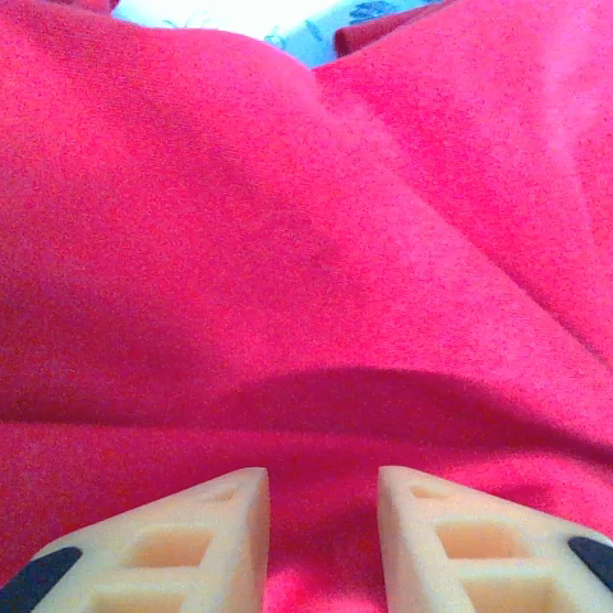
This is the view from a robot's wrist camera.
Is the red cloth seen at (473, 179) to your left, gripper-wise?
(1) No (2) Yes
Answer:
1
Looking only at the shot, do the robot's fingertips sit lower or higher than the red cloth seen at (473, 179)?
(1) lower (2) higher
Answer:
1
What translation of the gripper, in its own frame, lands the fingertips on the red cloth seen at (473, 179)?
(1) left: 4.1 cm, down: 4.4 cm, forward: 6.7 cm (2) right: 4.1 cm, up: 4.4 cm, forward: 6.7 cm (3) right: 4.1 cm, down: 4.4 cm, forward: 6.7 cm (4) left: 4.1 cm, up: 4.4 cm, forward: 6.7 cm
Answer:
2
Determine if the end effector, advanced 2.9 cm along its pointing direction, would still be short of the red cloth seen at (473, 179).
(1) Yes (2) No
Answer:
1
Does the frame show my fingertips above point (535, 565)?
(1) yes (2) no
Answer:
1
